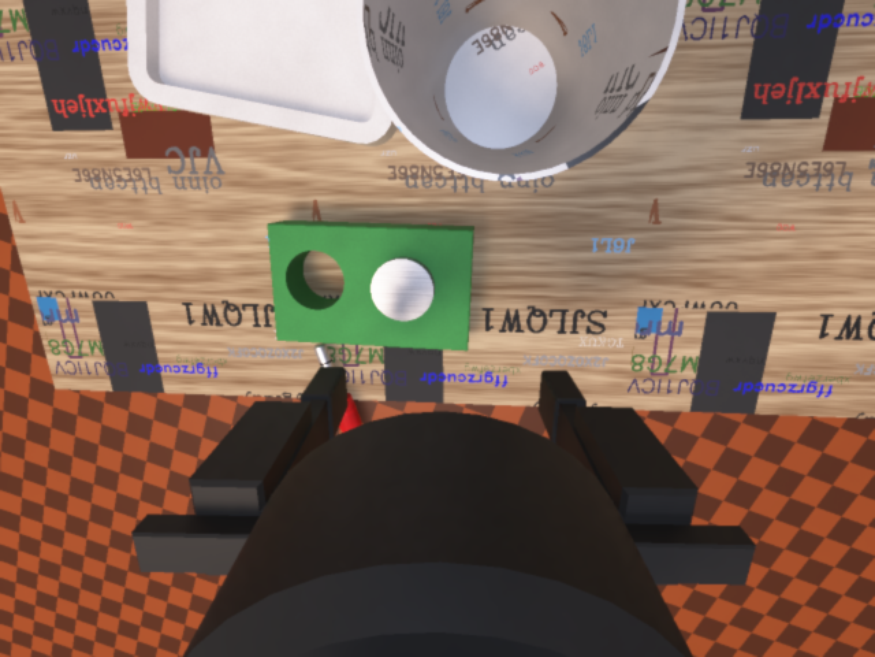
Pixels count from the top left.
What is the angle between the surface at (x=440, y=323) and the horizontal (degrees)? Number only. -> 0
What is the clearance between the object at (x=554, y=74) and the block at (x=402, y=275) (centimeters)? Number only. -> 2.9
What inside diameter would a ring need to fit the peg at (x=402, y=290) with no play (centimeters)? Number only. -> 2.6
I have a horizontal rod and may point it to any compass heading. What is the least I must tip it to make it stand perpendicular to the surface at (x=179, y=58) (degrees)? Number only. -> 90
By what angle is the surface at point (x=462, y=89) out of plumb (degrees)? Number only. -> 90
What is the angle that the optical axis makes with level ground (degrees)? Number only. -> 72
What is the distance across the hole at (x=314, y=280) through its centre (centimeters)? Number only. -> 2.6
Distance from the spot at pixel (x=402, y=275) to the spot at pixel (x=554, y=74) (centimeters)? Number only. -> 9.9
